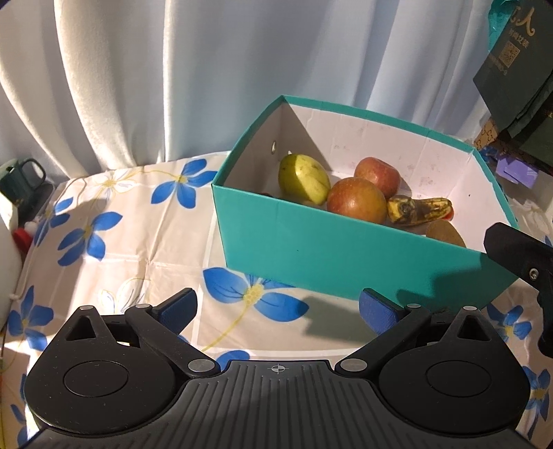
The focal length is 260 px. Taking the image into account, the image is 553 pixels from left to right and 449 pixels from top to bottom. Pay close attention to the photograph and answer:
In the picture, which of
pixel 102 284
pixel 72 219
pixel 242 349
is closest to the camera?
pixel 242 349

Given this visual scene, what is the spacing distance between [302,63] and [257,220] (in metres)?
0.28

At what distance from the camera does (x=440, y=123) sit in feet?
1.47

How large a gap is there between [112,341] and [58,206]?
394 millimetres

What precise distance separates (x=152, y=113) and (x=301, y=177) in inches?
9.05

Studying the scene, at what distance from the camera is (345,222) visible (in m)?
0.16

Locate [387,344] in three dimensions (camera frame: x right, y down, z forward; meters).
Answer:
(0.034, 0.036, 0.069)

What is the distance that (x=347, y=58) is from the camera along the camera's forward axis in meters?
0.33

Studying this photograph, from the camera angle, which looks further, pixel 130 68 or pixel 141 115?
pixel 141 115

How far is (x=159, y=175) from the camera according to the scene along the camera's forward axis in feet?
1.16

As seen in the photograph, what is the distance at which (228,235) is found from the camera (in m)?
0.21

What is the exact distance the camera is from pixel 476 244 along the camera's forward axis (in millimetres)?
246

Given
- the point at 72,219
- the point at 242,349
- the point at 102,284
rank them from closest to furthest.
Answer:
the point at 242,349 → the point at 102,284 → the point at 72,219

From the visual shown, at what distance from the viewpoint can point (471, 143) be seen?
445 mm

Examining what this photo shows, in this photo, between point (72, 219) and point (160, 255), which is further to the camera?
point (72, 219)

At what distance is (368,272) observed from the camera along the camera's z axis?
197 millimetres

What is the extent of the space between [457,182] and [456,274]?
0.22 meters

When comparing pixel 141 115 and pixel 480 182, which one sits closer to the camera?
pixel 480 182

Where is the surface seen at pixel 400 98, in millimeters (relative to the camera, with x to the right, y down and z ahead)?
(224, -236, 388)

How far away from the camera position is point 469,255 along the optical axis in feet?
0.49

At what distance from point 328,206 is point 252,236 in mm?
100

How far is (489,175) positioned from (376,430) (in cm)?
32.4

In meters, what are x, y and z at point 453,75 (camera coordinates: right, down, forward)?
(0.346, -0.298, 0.350)
